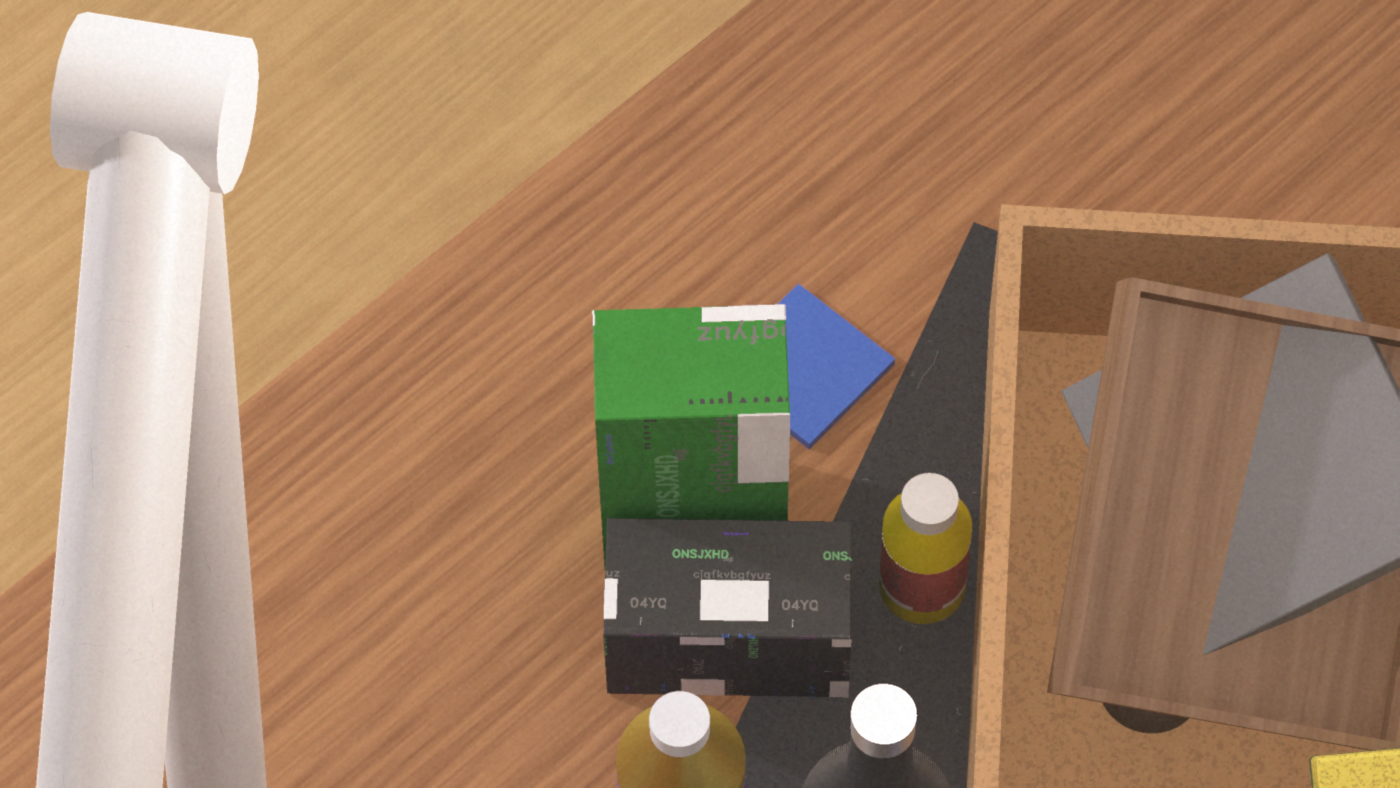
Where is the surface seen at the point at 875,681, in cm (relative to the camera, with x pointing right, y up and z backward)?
(9.5, -15.6, -231.3)

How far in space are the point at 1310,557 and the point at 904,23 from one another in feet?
1.56

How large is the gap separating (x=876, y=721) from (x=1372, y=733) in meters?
0.37

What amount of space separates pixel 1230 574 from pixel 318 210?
1333 mm

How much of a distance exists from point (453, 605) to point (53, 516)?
996 mm

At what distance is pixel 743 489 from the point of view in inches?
89.16

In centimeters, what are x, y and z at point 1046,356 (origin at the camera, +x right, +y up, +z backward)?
(19.5, 2.1, -240.3)

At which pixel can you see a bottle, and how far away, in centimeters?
(925, 550), 225.9 centimeters

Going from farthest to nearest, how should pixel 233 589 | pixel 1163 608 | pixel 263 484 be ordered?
pixel 263 484 > pixel 1163 608 > pixel 233 589

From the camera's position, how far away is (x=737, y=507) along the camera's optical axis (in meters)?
2.28

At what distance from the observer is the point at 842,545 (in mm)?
2267

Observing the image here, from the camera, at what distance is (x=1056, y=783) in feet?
7.48

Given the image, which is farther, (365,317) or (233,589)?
(365,317)

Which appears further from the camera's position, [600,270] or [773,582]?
[600,270]

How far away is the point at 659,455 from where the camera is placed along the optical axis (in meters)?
2.23

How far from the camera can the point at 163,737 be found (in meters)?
1.65

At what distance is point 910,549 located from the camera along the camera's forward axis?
2261 mm

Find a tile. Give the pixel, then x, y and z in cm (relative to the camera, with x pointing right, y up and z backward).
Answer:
(825, 365), at (7.1, 1.6, -239.7)

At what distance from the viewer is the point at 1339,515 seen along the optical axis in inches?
86.66
